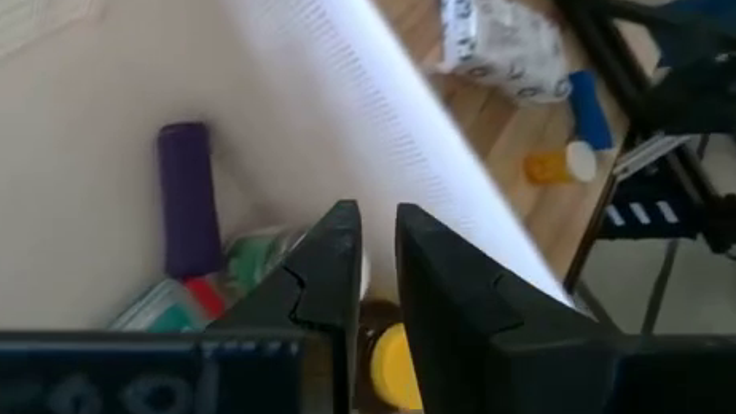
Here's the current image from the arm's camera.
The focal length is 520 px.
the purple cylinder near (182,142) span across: 0.035 m
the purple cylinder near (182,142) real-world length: 0.105 m
